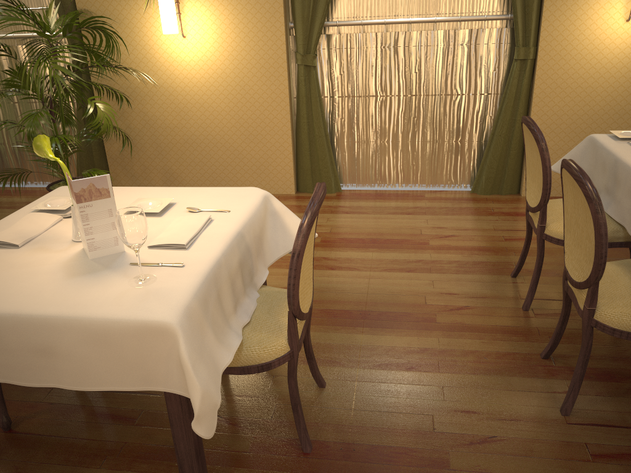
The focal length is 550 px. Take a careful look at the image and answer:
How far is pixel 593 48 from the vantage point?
385 cm

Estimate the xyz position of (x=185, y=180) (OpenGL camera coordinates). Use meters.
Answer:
(-1.13, 0.49, -4.74)

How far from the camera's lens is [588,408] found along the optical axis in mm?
2143

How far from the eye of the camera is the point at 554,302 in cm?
287

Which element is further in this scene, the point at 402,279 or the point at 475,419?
the point at 402,279

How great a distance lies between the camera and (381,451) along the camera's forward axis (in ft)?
6.51

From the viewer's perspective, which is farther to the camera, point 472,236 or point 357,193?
point 357,193

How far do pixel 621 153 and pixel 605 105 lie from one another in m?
1.55

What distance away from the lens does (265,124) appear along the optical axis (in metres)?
4.43

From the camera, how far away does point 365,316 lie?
2.82 m

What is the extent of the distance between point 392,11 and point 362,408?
3137 mm

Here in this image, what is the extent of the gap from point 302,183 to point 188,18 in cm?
157

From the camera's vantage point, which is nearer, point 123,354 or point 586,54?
point 123,354

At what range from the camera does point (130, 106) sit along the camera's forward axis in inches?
171

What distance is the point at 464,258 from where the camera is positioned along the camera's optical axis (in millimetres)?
3388

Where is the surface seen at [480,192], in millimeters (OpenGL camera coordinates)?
(1332, 356, -4415)

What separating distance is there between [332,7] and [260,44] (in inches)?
24.7

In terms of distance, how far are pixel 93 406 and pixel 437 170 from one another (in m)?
3.25

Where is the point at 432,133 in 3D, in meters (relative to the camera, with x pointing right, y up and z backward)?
(0.95, 0.83, -4.44)

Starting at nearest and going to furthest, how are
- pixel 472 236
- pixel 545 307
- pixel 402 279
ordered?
1. pixel 545 307
2. pixel 402 279
3. pixel 472 236

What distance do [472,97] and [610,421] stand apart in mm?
2846

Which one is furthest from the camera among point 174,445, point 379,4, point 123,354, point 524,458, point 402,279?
point 379,4

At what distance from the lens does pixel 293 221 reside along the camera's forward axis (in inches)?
94.1
